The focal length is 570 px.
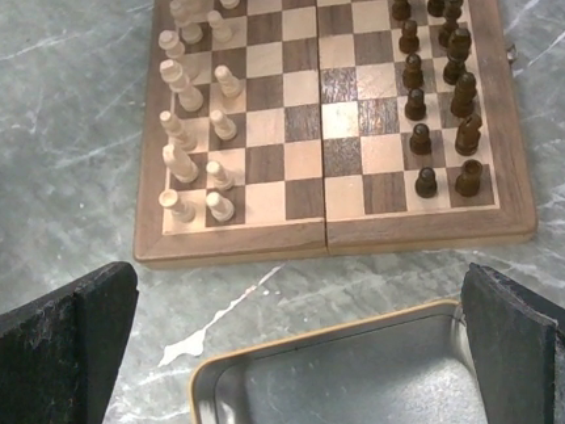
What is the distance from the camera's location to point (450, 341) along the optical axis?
0.379 m

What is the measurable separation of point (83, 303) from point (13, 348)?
0.025 metres

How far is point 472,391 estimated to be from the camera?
366mm

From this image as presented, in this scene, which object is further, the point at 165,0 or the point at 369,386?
the point at 165,0

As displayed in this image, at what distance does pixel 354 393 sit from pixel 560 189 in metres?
0.207

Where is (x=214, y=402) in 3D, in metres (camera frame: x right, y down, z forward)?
(-0.046, 0.130, 0.396)

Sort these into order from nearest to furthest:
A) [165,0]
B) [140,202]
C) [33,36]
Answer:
[140,202]
[165,0]
[33,36]

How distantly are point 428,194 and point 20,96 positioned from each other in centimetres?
37.8

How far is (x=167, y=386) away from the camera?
1.351 ft

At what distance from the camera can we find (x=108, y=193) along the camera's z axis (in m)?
0.476

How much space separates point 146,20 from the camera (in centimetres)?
53.0

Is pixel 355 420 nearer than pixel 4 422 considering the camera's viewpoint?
No

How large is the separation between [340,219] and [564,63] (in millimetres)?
221

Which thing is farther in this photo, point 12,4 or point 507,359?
point 12,4

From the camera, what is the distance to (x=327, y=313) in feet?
1.332

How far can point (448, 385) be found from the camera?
1.213 feet

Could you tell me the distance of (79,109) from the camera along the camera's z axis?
1.676ft

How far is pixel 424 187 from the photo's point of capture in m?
0.380

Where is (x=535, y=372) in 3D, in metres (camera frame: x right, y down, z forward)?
(0.044, 0.027, 0.095)

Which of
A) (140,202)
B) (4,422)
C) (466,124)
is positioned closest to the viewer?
(4,422)

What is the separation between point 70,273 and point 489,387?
1.304 ft

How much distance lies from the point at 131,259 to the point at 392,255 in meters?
0.202

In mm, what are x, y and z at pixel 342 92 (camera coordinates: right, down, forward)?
(47, -91, 433)
